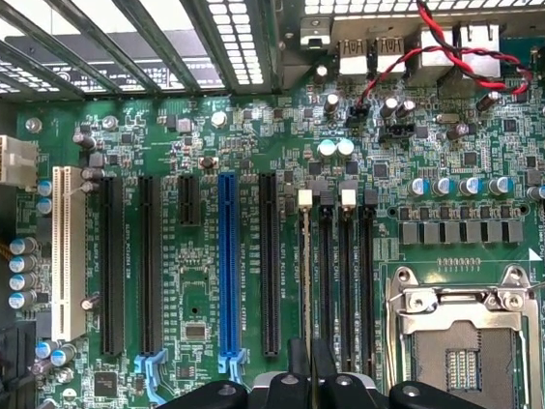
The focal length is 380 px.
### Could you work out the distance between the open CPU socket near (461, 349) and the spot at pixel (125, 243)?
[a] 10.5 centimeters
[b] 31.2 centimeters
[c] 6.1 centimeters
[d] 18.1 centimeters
[d]

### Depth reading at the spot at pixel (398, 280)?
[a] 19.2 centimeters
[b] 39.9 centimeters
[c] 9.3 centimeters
[a]

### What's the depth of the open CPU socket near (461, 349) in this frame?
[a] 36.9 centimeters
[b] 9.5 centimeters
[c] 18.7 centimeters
[c]

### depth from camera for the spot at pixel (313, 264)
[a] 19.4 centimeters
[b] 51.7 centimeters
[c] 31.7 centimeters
[a]

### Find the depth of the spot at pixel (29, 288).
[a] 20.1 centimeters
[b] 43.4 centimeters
[a]

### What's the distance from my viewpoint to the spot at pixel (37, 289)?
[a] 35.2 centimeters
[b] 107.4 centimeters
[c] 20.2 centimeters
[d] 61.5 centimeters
[c]

